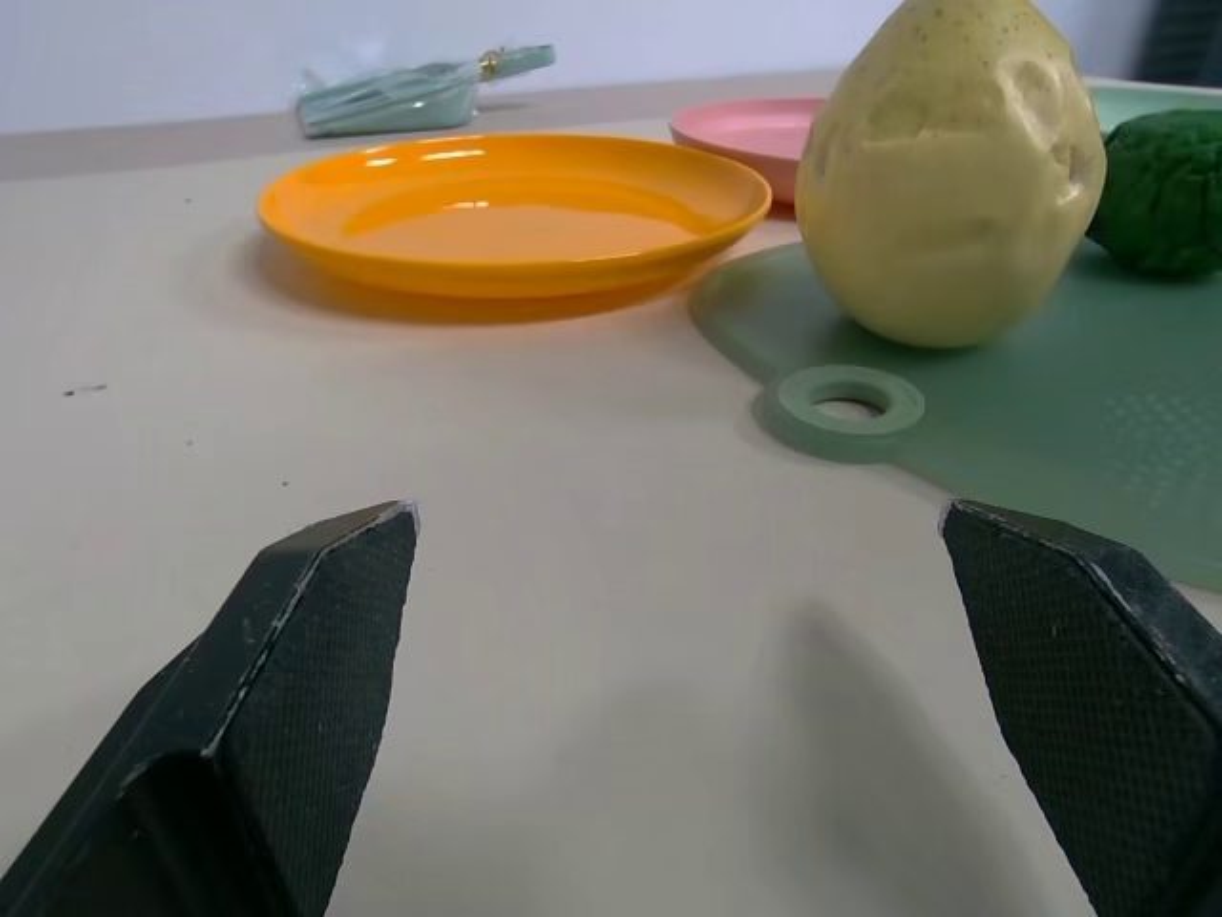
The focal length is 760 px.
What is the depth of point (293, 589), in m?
0.07
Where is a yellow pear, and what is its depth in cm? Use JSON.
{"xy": [951, 172], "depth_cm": 16.8}
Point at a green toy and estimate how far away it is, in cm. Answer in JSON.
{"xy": [1156, 224], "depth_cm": 24.0}
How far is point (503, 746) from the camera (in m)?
0.10
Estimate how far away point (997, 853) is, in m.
0.09
